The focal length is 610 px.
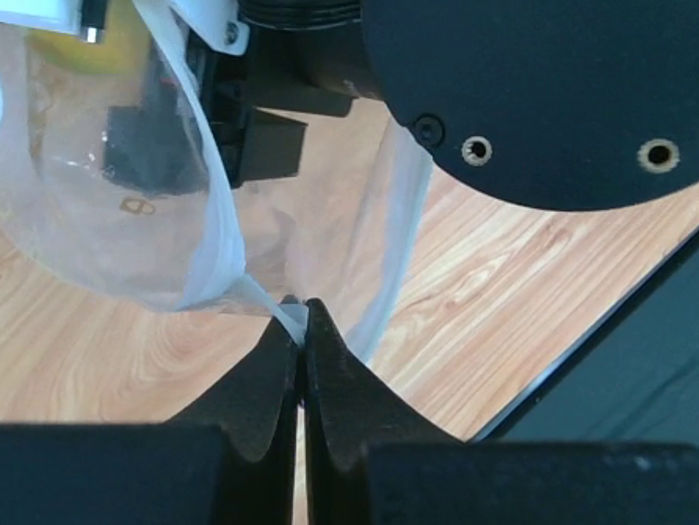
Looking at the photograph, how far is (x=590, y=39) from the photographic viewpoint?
7.7 centimetres

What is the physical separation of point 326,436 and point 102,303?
26.1 cm

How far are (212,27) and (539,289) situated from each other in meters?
0.275

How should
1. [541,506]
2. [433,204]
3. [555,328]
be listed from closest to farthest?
[541,506] < [433,204] < [555,328]

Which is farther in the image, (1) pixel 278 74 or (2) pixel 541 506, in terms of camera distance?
(1) pixel 278 74

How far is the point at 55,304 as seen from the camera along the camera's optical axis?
0.977 feet

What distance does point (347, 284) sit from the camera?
0.328 metres

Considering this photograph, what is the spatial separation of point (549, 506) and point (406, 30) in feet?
0.236

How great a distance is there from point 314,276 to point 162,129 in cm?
18.6

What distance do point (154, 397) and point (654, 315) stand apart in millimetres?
291

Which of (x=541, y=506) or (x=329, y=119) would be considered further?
(x=329, y=119)

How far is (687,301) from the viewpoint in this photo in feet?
1.233

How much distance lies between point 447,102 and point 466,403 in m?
0.300

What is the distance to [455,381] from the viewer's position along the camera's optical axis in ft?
1.181

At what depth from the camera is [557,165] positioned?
0.086 m

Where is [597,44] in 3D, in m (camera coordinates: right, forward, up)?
(0.031, 0.076, 0.027)

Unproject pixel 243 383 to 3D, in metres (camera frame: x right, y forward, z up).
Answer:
(-0.016, 0.092, -0.018)

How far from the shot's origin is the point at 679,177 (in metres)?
0.079

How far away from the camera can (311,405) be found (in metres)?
0.085

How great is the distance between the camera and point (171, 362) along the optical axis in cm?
31.9

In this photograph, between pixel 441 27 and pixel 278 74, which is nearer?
pixel 441 27

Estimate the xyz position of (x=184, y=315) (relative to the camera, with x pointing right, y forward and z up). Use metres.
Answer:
(-0.086, 0.314, -0.028)

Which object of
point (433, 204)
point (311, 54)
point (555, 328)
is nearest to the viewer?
point (311, 54)
